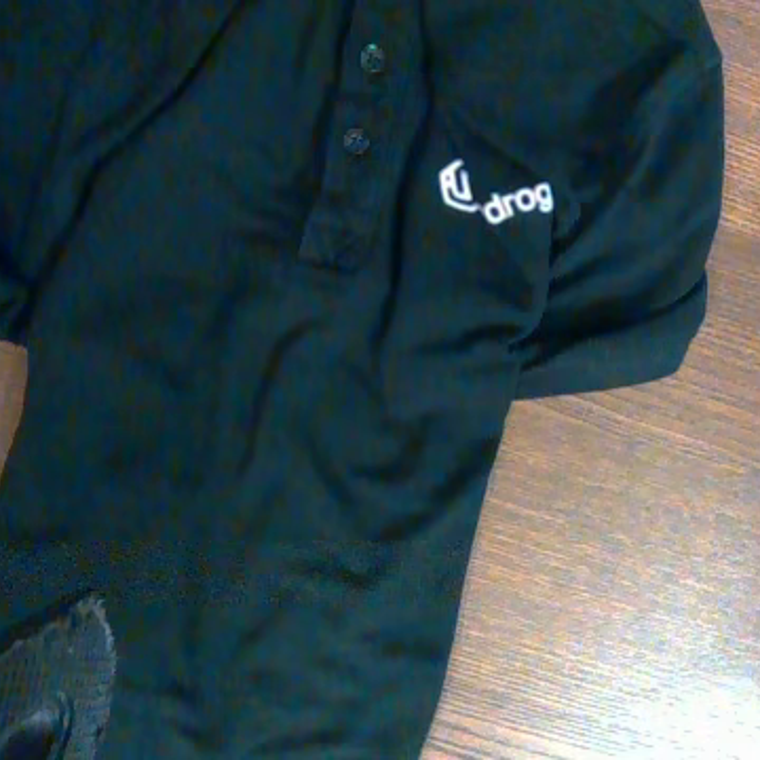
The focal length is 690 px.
Is the target, the sleeve at x=619, y=326, left or right of where the fingers are? right
Estimate how much forward motion is left before the fingertips come level with the white logo at x=528, y=199. Roughly is fine. 22 cm
does the black polo fall within 10 cm of gripper tips nope
Whether the white logo at x=528, y=199 is to the gripper's right. yep
How far in front of the tool tip does the sleeve at x=619, y=326 sit along the gripper's axis, ignoring sideways offset? Roughly is fine. 20 cm
